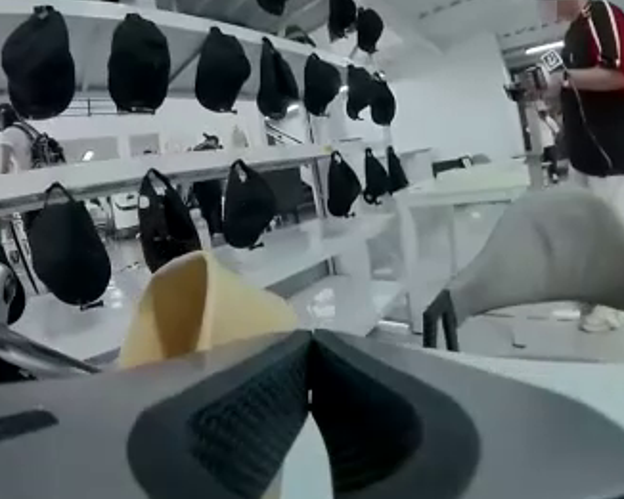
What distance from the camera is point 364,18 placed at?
1147mm

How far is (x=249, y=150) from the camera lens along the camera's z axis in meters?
0.819

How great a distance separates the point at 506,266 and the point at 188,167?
800 millimetres

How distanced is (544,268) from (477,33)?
4504 mm

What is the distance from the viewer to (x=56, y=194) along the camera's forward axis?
45.8 centimetres

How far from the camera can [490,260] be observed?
59.8 cm

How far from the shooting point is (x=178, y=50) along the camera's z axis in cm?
73.9

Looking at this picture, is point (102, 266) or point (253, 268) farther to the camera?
point (253, 268)

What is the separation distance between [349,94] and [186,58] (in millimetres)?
683

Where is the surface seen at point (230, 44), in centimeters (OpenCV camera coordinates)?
(-22.5, -54.6, 64.0)

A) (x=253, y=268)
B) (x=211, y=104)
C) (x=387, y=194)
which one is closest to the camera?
(x=211, y=104)

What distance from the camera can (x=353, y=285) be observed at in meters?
1.831

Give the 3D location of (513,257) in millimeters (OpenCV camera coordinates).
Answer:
(457, 33, 588)

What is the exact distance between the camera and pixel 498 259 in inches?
23.42

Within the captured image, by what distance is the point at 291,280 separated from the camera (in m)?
1.865

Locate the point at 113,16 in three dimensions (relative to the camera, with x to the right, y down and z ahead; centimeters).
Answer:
(-49.1, -54.0, 47.0)

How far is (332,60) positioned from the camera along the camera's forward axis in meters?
1.060

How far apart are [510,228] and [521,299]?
0.167 meters

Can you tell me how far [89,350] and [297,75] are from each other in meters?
1.193

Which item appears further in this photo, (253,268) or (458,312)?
(253,268)

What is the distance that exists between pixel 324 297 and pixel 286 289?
257 mm

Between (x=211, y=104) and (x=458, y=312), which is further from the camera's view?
(x=211, y=104)

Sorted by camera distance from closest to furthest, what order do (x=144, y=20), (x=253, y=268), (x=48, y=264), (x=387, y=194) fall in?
(x=48, y=264) → (x=144, y=20) → (x=253, y=268) → (x=387, y=194)
